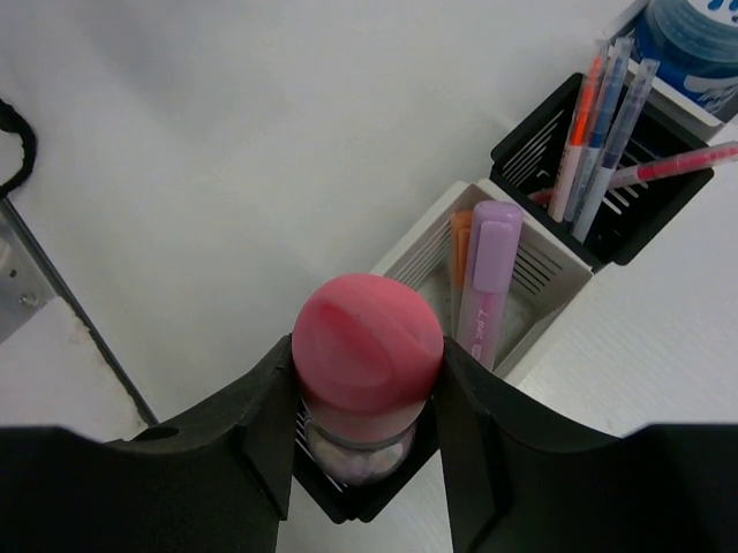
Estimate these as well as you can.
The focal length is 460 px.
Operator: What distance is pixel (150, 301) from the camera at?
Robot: Estimated at 34.8 centimetres.
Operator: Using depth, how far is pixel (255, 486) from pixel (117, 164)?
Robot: Around 38.4 centimetres.
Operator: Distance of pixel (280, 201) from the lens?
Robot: Maybe 35.6 centimetres.
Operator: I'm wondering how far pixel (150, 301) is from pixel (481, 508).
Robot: Roughly 32.8 centimetres.
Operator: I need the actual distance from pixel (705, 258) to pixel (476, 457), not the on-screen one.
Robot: Straight line: 30.3 centimetres.
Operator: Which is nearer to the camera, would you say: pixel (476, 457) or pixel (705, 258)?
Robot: Looks like pixel (476, 457).
